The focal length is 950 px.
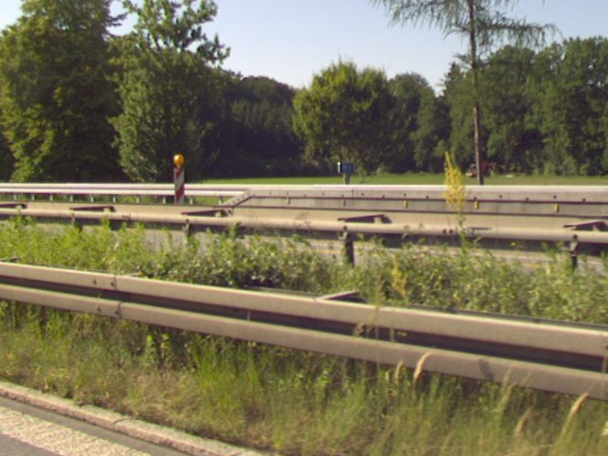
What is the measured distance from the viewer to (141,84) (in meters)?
32.4

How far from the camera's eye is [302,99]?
28.4m

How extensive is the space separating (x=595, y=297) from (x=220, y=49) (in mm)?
28794

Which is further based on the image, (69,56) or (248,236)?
(69,56)

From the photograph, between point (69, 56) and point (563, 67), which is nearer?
point (563, 67)

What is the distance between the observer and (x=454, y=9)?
2364cm

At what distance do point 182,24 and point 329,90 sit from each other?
25.3 ft

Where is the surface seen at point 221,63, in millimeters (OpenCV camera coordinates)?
(-2869, -5666, 33278)

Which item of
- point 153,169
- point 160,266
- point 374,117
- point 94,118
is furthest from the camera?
point 94,118

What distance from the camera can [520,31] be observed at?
22723 millimetres

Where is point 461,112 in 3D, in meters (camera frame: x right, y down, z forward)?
(4.06, -2.88, 23.92)

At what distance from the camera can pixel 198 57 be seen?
33.2 m

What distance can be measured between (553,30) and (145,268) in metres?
17.1

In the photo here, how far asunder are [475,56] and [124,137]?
43.4ft

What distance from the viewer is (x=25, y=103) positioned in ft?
124

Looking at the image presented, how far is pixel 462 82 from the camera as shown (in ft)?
78.8

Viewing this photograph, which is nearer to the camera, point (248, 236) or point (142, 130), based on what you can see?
point (248, 236)

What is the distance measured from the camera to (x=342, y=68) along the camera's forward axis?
29.4 metres

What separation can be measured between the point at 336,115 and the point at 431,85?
5137mm

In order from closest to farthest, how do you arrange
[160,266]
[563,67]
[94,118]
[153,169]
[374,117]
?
[160,266] → [563,67] → [374,117] → [153,169] → [94,118]

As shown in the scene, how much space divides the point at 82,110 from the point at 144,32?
511 cm

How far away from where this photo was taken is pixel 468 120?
2406 centimetres

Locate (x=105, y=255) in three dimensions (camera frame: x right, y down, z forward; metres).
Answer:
(-1.80, 0.24, 8.80)
